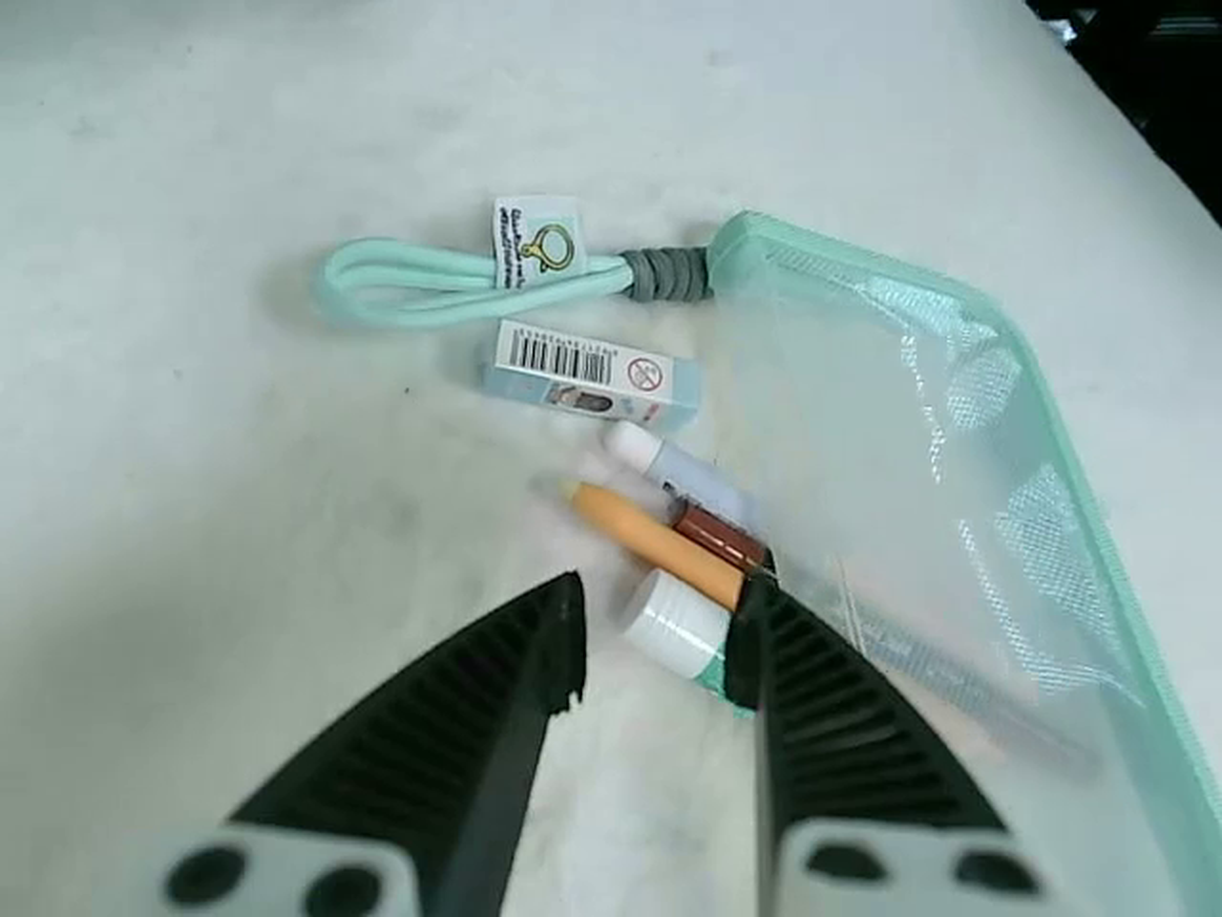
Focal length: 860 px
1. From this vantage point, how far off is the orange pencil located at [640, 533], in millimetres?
218 mm
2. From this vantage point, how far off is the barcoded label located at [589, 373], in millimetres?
226 mm
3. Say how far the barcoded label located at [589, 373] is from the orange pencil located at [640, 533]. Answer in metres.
0.044 m
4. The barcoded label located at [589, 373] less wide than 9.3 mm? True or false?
False
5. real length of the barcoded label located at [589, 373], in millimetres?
57 mm
